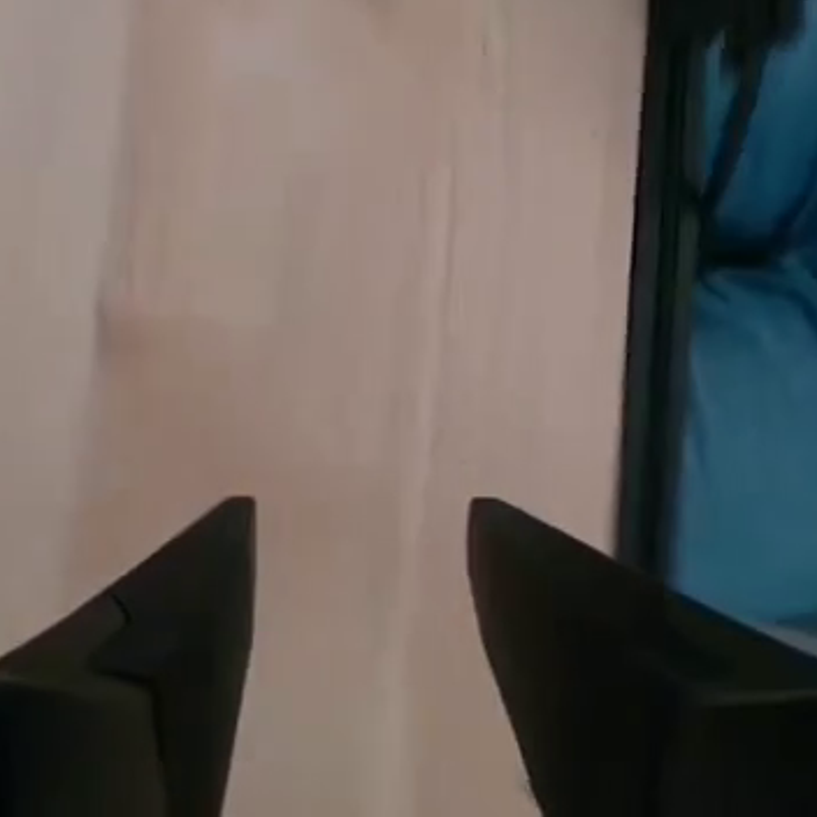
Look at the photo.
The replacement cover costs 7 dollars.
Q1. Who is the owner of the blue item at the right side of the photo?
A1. The photo cannot show that.

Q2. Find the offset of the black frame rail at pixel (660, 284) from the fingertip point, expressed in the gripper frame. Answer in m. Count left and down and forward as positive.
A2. (-0.096, -0.014, 0.123)

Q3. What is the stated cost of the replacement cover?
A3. 7 dollars

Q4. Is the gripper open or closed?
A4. The gripper is open.

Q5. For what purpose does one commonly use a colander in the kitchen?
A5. A colander is commonly used to drain water from foods such as pasta or washed vegetables.

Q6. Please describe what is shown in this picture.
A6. Two dark gripper fingers extend over a pale, wood-like surface, with a black-edged structure and blue material along the right side.

